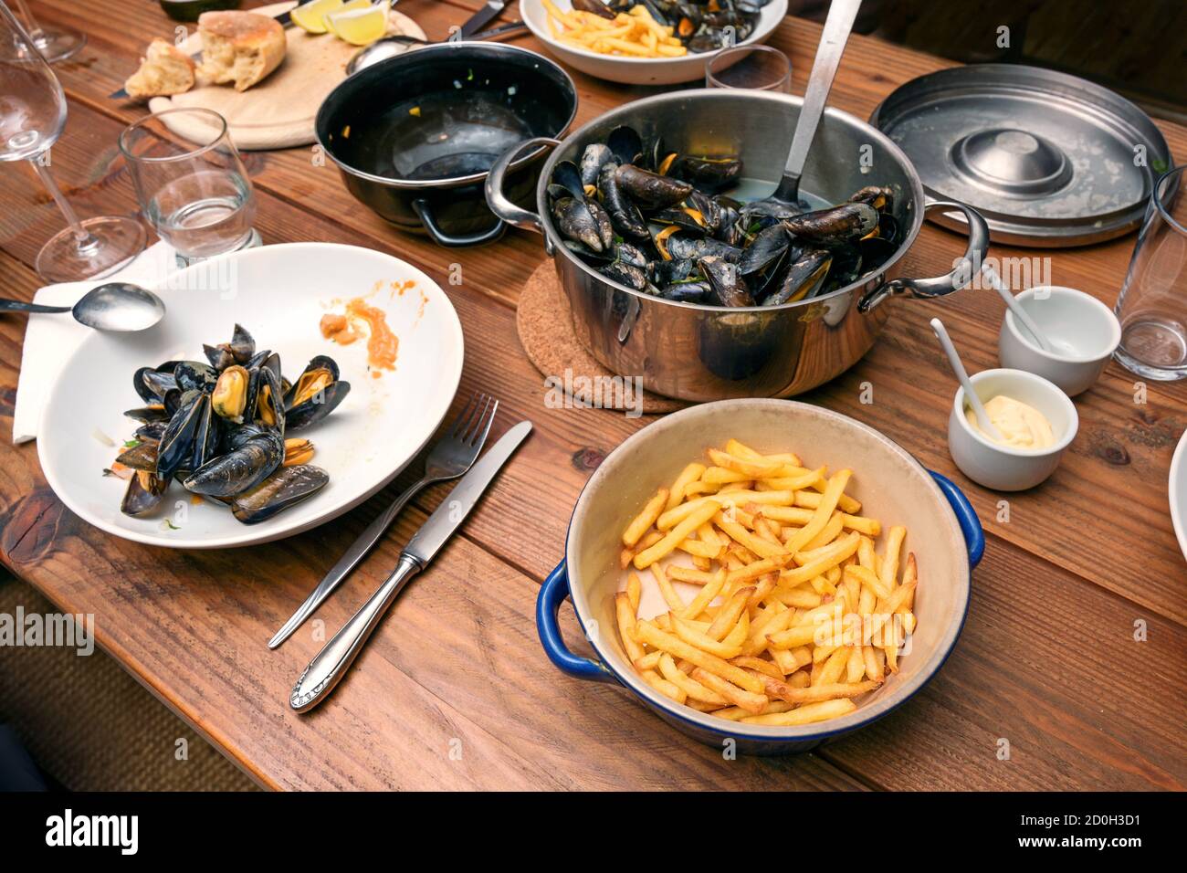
**Question:** Depth estimate for the french fries in white bowl near (764,573), please. Measure in millimetres. Just the number.
**Answer:** 608

**Question:** the depth at the metal pot lid? Measure in millimetres. Just the number.
**Answer:** 883

**Question:** From this vantage point, how far off is the blue enamel bowl near (818,446)? Measure in millimetres. Just the number.
**Answer:** 662

**Question:** Please report the distance between the lens and the stainless steel pot near (742,331). Measure in millimetres. Just the number.
**Answer:** 676

**Question:** Please tell me the depth of the point at (593,163) as seen from the camera. Measure in millimetres. Just the number.
**Answer:** 779

**Question:** Looking at this photo, what's the depth of the pot with mussels near (724,246)? Measure in millimetres. Just the number.
**Answer:** 741

**Question:** Which is the more distant of the point at (420,719) and the white plate near (297,339)?
**Answer:** white plate near (297,339)

**Question:** Find the depth of the point at (224,302). Measure in millimetres. Just the number.
**Answer:** 823

